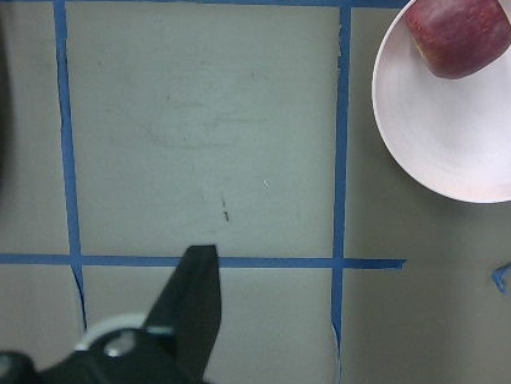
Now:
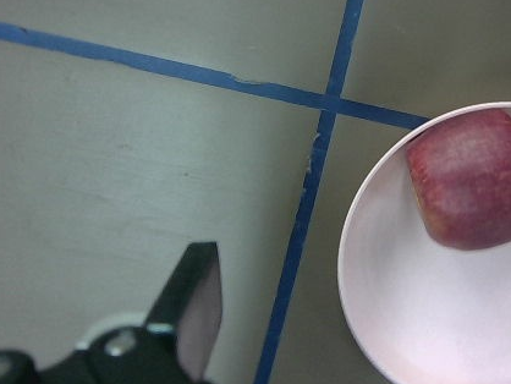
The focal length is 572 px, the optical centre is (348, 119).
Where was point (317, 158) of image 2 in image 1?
[344, 43]
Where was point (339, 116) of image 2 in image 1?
[353, 9]
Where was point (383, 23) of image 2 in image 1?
out of view
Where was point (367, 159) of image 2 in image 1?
[381, 37]
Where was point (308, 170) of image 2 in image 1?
[339, 54]
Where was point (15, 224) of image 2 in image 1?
[139, 134]
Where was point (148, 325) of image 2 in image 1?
on the gripper
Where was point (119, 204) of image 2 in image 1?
[209, 106]
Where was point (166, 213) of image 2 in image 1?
[244, 106]
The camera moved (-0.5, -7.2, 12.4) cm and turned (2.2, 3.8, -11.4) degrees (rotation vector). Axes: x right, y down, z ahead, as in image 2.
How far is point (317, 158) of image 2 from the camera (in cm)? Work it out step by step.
Match in image 1: (344, 43)
Lens distortion: small
Corrected for the turn = (344, 43) rotated by (-2.2, -3.8, 11.4) degrees = (319, 62)
Disparity in y = 62 − 158 = -96 px
Pixels from centre = 62 − 119 = -57 px
Depth = (focal length × move down − pixels from centre × move ahead) ÷ disparity = (572 × (-7.2) − (-57) × 12.4) ÷ (-96) = (-4118.4 − (-706.8)) ÷ (-96) = -3411.6 ÷ (-96) = 35.5 cm
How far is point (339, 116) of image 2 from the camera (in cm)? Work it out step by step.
Match in image 1: (353, 9)
Lens distortion: small
Corrected for the turn = (353, 9) rotated by (-2.2, -3.8, 11.4) degrees = (335, 31)
Disparity in y = 31 − 116 = -85 px
Pixels from centre = 31 − 119 = -88 px
Depth = (focal length × move down − pixels from centre × move ahead) ÷ disparity = (572 × (-7.2) − (-88) × 12.4) ÷ (-85) = (-4118.4 − (-1091.2)) ÷ (-85) = -3027.2 ÷ (-85) = 35.6 cm
